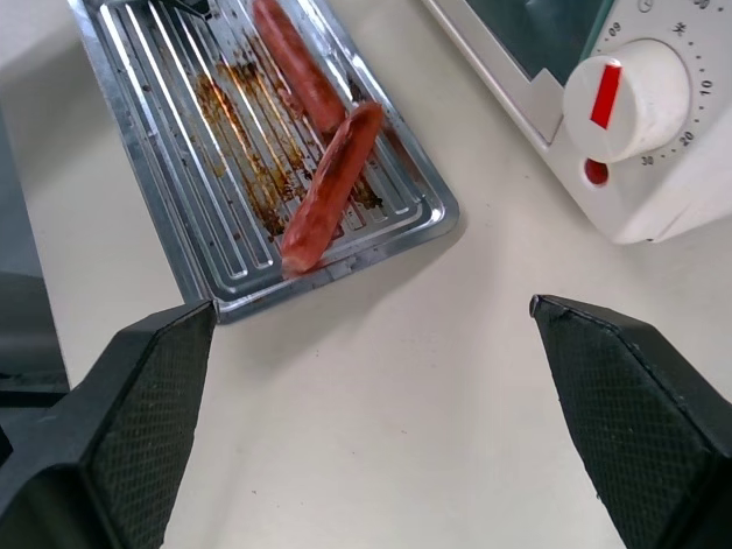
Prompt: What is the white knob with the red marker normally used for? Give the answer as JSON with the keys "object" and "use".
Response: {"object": "white knob with a red marker", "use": "setting a timer"}

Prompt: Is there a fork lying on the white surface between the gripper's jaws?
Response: No, there is no fork between the jaws.

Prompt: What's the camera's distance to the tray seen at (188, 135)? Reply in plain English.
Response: The camera is 10.0 inches from the tray seen at (188, 135).

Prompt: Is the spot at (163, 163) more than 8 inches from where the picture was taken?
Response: Yes.

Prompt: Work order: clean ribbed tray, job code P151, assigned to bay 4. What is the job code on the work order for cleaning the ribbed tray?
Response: The job code is P151.

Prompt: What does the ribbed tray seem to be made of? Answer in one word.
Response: Metal

